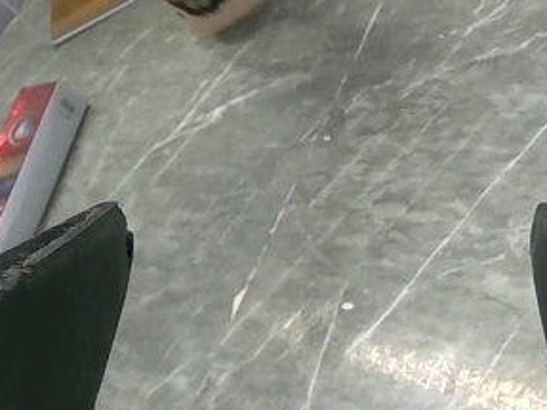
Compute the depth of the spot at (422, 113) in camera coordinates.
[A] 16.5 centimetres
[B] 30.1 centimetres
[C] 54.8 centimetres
[C] 54.8 centimetres
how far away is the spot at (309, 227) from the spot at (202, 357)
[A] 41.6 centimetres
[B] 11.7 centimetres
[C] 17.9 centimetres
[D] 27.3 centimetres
[B] 11.7 centimetres
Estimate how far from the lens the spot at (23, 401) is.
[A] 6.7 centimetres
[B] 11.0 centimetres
[B] 11.0 centimetres
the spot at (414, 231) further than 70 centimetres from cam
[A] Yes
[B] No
[B] No
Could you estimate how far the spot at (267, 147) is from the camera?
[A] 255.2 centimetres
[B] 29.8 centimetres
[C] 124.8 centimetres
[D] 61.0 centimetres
[D] 61.0 centimetres
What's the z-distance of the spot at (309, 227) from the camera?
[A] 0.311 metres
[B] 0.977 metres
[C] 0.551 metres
[C] 0.551 metres
